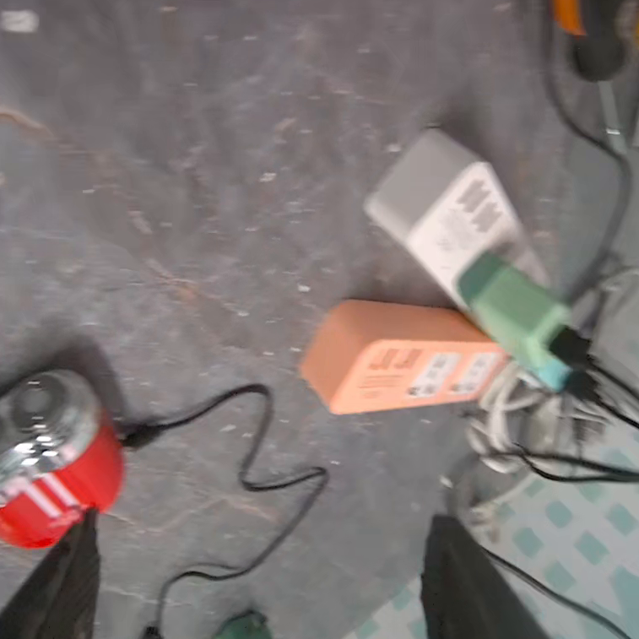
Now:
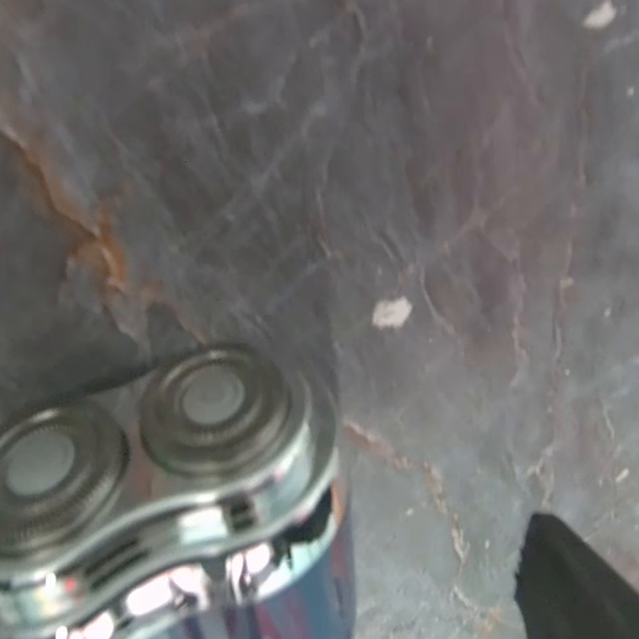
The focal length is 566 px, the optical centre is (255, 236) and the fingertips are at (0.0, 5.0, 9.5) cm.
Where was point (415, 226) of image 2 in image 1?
out of view
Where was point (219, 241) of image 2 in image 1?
out of view
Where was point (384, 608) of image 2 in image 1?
[90, 271]
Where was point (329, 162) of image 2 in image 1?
out of view
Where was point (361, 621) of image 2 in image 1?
[73, 280]
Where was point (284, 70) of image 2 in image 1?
out of view
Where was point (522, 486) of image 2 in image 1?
[182, 178]
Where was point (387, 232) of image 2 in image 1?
out of view
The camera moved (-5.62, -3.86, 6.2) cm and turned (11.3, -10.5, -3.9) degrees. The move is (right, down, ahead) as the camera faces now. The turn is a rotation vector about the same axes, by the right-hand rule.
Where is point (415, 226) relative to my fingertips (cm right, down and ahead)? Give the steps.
Match in image 1: out of view, so can't triangulate
Depth ≈ 9.9 cm
Right of the camera = (x − centre x) × depth ÷ focal length = (415 − 255) × 9.9 ÷ 566 = 2.8 cm
Down from the camera = (y − centre y) × depth ÷ focal length = (226 − 236) × 9.9 ÷ 566 = -0.2 cm
Offset = (right, down, depth) − fingertips = (2.8, -0.2, 9.9) − (0.0, 5.0, 9.5) = (2.8, -5.2, 0.4) cm
Would closing now pinch that exact spot? no
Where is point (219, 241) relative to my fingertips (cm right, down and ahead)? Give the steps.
Match in image 1: out of view, so can't triangulate
Depth ≈ 8.8 cm
Right of the camera = (x − centre x) × depth ÷ focal length = (219 − 255) × 8.8 ÷ 566 = -0.6 cm
Down from the camera = (y − centre y) × depth ÷ focal length = (241 − 236) × 8.8 ÷ 566 = 0.1 cm
Offset = (right, down, depth) − fingertips = (-0.6, 0.1, 8.8) − (0.0, 5.0, 9.5) = (-0.6, -4.9, -0.7) cm
Would closing now pinch that exact spot? no
